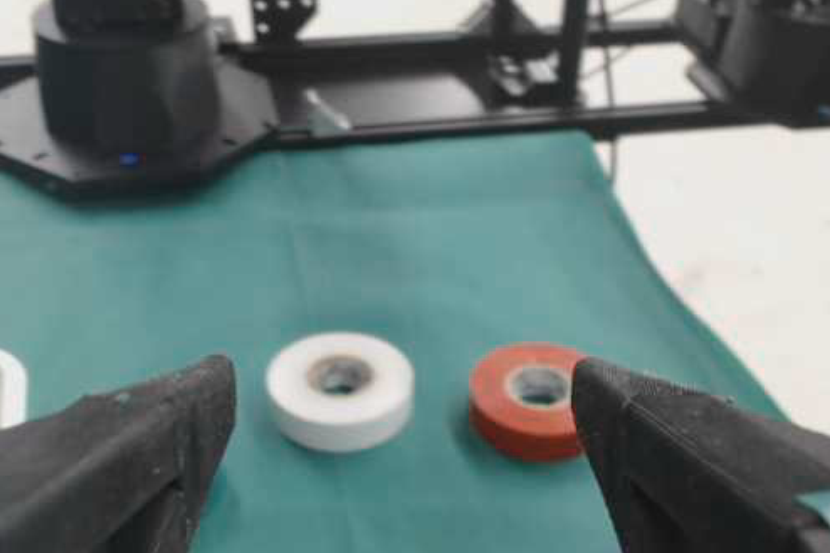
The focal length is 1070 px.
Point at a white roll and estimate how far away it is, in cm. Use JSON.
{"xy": [341, 387], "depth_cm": 58.7}
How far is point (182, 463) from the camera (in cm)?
14.1
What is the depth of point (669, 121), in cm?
86.9
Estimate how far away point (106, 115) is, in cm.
73.3
